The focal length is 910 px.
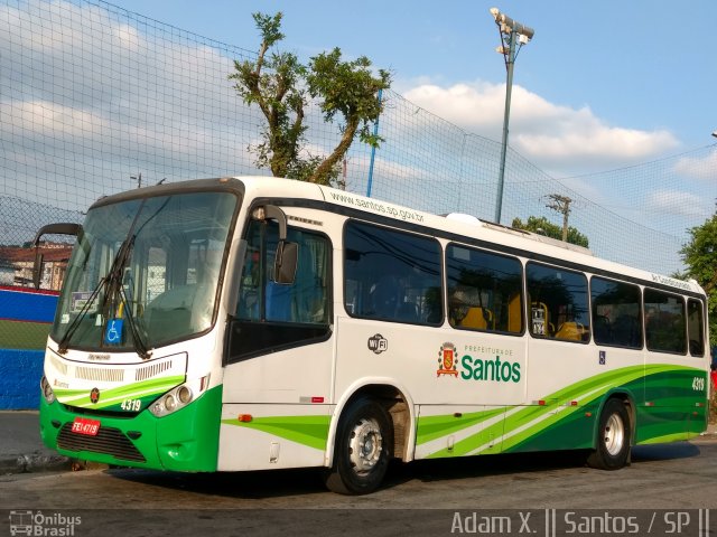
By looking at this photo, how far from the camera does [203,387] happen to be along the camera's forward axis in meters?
7.37

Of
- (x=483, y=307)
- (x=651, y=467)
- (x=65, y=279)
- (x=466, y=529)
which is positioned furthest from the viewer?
(x=651, y=467)

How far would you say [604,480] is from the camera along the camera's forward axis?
1165 cm

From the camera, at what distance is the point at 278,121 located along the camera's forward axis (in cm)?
1411

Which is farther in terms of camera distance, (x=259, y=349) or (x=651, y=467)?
(x=651, y=467)

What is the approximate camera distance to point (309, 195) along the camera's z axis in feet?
28.0

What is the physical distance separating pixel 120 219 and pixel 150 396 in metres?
1.92

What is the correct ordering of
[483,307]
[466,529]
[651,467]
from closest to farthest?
[466,529] < [483,307] < [651,467]

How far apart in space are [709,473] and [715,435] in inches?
347

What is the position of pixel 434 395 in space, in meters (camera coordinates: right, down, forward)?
(0.81, 1.36, 9.75)

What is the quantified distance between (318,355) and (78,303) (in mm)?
2270

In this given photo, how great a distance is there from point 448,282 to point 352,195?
168cm

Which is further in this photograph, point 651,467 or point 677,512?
point 651,467

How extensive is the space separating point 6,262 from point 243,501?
7.31m

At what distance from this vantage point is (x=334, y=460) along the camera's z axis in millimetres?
8609

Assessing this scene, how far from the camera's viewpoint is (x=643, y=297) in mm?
13930

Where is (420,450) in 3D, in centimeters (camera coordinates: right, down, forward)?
(65, 191, 952)

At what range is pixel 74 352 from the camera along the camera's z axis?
26.9ft

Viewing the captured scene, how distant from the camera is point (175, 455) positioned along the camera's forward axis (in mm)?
7348

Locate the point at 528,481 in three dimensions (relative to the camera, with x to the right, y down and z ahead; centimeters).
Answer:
(207, 260, 1109)

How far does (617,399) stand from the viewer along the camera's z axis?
13.3 meters

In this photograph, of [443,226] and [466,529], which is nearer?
[466,529]

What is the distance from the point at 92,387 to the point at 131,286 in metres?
0.93
